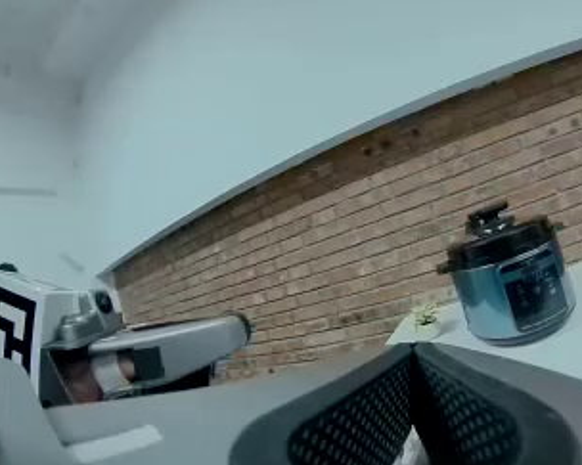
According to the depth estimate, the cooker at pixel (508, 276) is 39.9 cm from the camera.
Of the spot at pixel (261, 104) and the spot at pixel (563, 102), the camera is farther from the spot at pixel (261, 104).
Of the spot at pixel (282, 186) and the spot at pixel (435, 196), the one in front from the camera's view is the spot at pixel (435, 196).
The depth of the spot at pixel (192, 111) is 143.7 cm.
